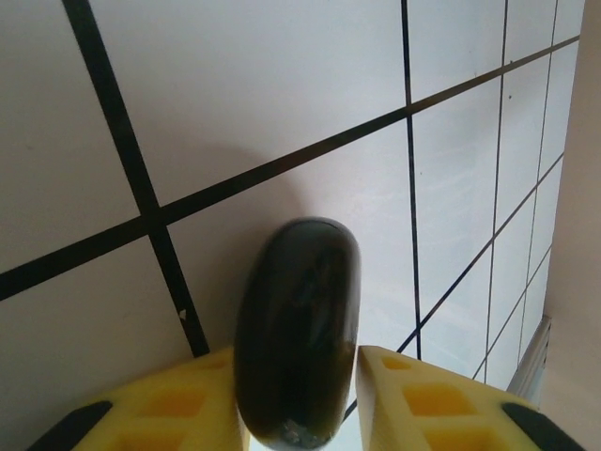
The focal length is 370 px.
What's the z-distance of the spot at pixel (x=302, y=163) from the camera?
approx. 9.9 cm
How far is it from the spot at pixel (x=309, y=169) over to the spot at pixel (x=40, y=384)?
approx. 7.4 cm
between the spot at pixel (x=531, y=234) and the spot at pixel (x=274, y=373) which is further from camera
the spot at pixel (x=531, y=234)
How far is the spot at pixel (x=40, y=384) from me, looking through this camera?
approx. 6.3 cm
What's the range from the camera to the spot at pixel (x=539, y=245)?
approx. 34.8 cm
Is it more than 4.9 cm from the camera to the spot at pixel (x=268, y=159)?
yes
